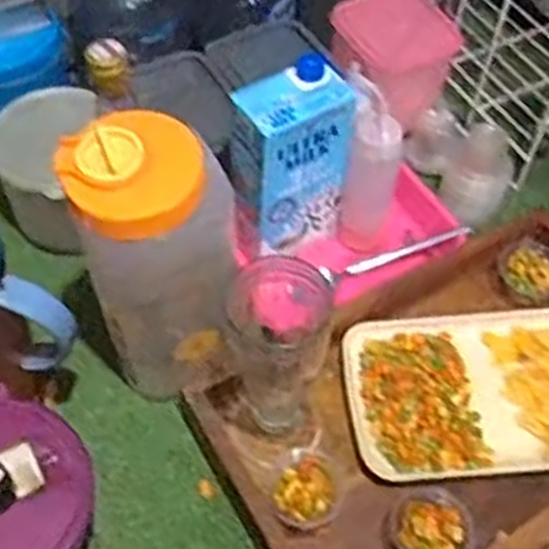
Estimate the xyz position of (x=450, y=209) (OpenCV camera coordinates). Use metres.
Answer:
(0.186, -0.070, 0.876)

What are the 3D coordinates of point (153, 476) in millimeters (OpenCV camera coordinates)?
(-104, 172, 718)

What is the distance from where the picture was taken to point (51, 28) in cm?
166.9

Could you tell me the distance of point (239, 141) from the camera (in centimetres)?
70.9

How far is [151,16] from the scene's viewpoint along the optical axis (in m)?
1.89

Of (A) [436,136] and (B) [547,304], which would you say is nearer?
(B) [547,304]

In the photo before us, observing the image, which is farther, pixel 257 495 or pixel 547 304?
pixel 547 304

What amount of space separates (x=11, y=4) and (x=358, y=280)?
1.12 metres

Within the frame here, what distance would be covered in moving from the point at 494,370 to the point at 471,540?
0.17 metres

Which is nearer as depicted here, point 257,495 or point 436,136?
point 257,495

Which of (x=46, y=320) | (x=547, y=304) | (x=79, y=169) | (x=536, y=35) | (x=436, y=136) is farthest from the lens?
(x=536, y=35)

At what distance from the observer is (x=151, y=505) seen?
2.311 feet

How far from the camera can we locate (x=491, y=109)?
0.92 metres

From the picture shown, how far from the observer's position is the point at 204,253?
0.62 metres

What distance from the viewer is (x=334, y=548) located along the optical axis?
663 mm

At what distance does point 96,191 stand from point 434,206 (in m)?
0.43

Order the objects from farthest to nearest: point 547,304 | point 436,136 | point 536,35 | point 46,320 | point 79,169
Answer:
point 536,35 > point 436,136 > point 547,304 > point 46,320 > point 79,169

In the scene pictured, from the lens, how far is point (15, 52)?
1.63m

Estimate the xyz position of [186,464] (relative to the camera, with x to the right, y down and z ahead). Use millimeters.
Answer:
(-76, 162, 720)

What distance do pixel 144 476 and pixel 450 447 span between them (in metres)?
0.26

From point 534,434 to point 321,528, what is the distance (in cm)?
20.2

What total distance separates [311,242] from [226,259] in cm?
19.5

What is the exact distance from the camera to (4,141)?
0.72 m
